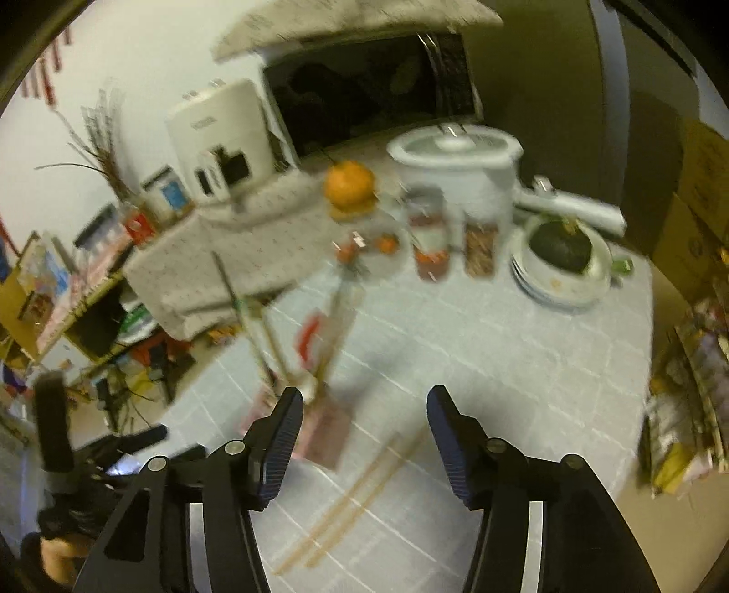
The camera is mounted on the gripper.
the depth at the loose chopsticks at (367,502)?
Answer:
26.3 centimeters
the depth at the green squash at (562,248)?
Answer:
30.0 centimeters
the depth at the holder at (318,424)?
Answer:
24.6 centimeters
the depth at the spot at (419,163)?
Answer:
36.6 centimeters
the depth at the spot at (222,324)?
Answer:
71.9 centimeters
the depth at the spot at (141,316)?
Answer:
67.0 centimeters
